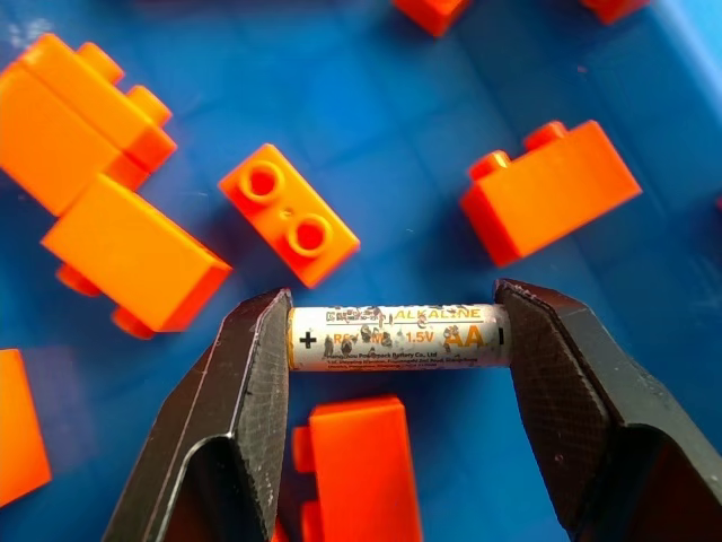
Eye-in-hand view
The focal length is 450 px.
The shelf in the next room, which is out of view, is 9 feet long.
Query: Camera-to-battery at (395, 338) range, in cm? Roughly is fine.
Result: 9
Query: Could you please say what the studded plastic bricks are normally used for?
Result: Building toy models
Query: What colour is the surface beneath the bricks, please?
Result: Blue
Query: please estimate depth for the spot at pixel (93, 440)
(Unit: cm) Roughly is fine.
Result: 10
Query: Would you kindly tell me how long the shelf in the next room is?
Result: The shelf in the next room is 9 feet long.
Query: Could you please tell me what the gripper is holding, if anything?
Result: The gripper is holding a worn AA alkaline battery between its two jaws.
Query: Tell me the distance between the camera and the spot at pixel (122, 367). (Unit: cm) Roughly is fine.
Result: 11
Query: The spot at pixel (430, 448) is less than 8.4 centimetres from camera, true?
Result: No
